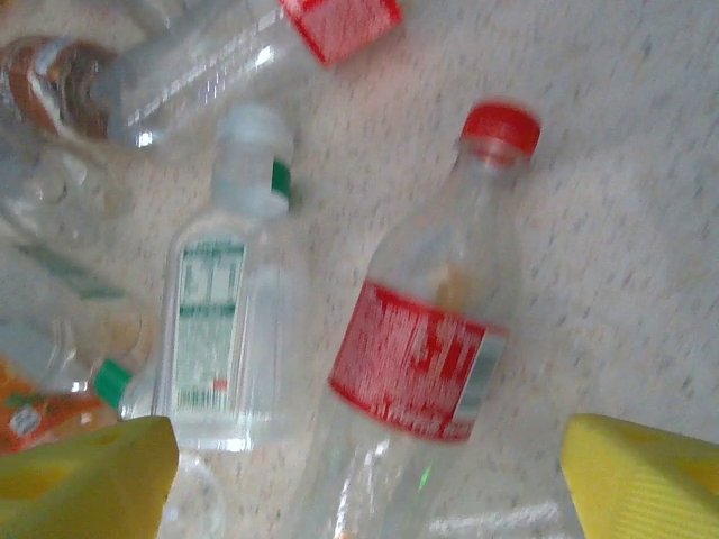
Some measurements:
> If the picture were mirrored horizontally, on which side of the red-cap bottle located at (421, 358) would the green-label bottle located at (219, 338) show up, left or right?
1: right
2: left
1
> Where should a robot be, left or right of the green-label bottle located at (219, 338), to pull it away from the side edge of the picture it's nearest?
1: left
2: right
2
